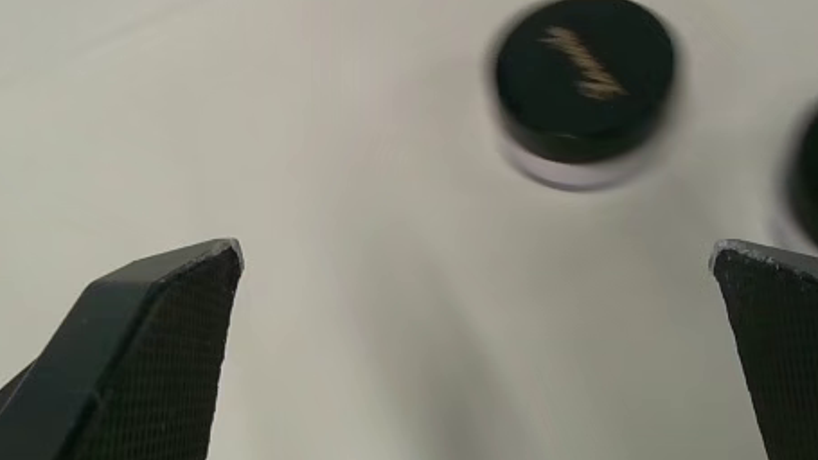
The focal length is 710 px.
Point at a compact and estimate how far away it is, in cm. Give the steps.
Pixel: (585, 67)
Opposite edges: (495, 92), (671, 92)
Apparent size = 671 - 495 = 176 px
Real size ≈ 4.5 cm
Distance = focal length · real size / apparent size = 710 · 4.5 / 176 = 18.2 cm
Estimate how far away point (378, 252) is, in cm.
19.8
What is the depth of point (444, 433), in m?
0.166
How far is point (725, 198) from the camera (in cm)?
18.4
